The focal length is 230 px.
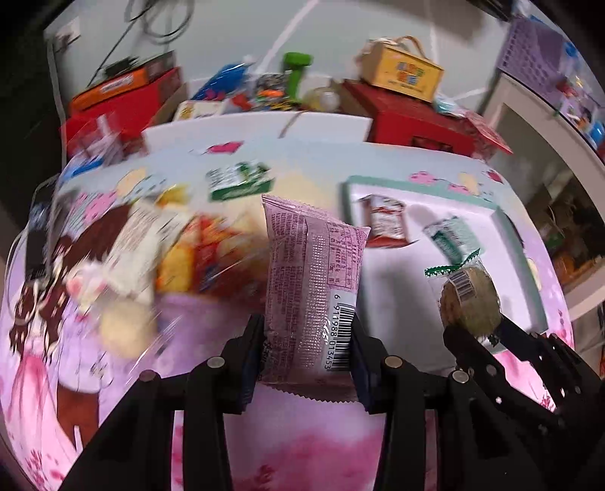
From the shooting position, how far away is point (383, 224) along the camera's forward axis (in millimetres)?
237

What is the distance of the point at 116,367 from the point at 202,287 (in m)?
0.135

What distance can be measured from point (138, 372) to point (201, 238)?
13.7 cm

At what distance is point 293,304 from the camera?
0.325 ft

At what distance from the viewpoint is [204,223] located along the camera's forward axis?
0.180 m

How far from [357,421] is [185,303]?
18.6 cm

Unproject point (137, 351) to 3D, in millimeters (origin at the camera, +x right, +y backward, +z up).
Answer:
(-130, -140, -72)

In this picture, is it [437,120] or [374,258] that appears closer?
[374,258]

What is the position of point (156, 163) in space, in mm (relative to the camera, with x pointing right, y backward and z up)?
(-229, -292, 152)

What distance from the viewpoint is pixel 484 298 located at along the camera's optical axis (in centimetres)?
12.1

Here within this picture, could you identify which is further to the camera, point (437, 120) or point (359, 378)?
point (437, 120)

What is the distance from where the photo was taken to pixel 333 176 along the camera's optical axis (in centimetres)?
31.0

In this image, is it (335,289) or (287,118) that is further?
(287,118)

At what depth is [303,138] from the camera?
0.368 m

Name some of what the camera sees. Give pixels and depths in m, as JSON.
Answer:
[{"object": "green bottle", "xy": [297, 71], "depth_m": 0.457}, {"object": "yellow box", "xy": [404, 76], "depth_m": 0.425}, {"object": "green-and-white packet", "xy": [239, 183], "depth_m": 0.250}, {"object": "pink snack packet", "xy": [310, 279], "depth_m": 0.101}]

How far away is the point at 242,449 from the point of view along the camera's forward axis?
0.136m

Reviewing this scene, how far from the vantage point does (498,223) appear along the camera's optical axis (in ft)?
0.967

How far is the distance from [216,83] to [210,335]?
1.868 feet
